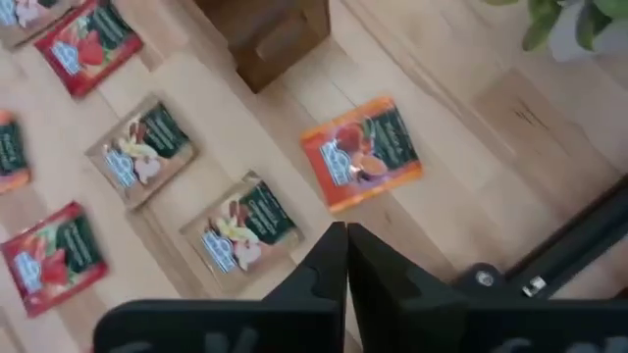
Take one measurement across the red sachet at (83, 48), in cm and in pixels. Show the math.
True size ≈ 7.1 cm
Opposite edges: (56, 71), (122, 18)
Apparent size = √((122 − 56)² + (71 − 18)²) = 85 px
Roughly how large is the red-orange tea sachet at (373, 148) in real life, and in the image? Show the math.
True size ≈ 7.4 cm
Opposite edges: (316, 174), (407, 134)
Apparent size = √((407 − 316)² + (174 − 134)²) = 99 px
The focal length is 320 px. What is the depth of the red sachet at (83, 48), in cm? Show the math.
Distance from the camera = focal length × true size / apparent size = 320 × 7.1 / 85 = 26.7 cm
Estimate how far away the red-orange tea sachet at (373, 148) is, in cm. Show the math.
Distance from the camera = focal length × true size / apparent size = 320 × 7.4 / 99 = 23.9 cm
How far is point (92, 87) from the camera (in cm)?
26.5
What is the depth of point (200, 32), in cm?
26.2
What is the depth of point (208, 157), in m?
0.251
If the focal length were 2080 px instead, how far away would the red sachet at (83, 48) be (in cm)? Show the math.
Distance from the camera = focal length × true size / apparent size = 2080 × 7.1 / 85 = 173.7 cm
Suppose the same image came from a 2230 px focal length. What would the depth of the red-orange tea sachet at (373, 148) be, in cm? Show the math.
Distance from the camera = focal length × true size / apparent size = 2230 × 7.4 / 99 = 166.7 cm
